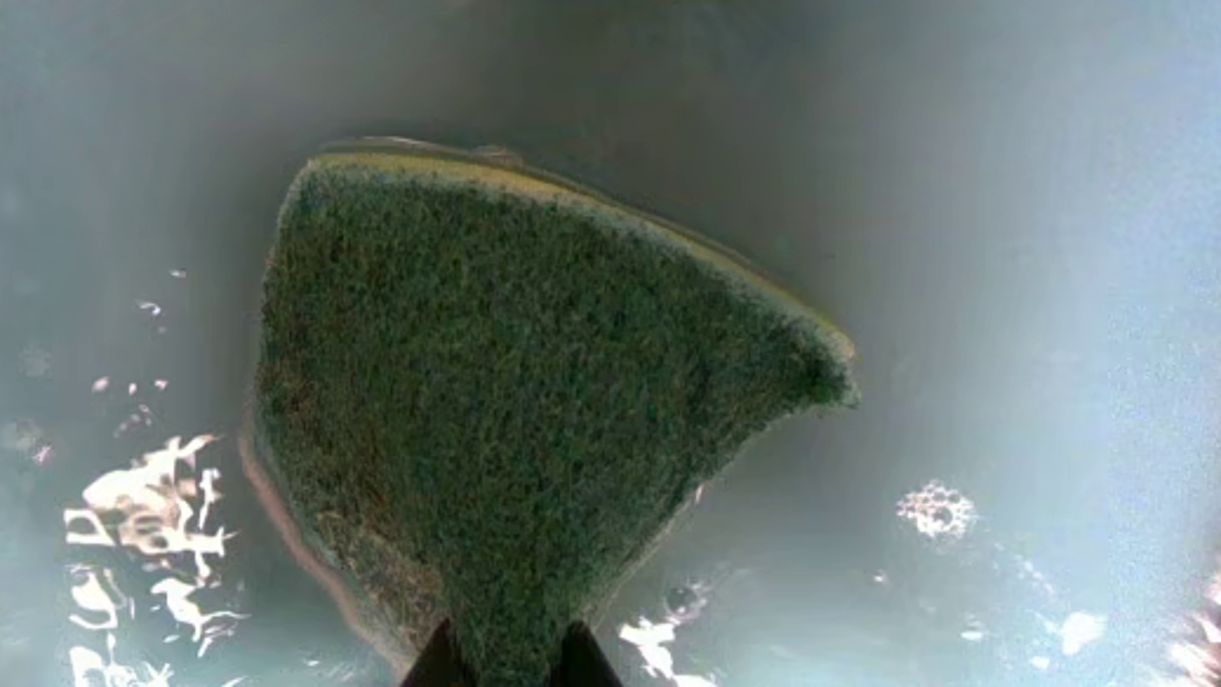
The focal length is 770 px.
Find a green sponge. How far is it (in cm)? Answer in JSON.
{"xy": [535, 356], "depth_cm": 8.3}
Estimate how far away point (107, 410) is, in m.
0.094
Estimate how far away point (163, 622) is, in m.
0.099
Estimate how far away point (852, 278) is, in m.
0.092
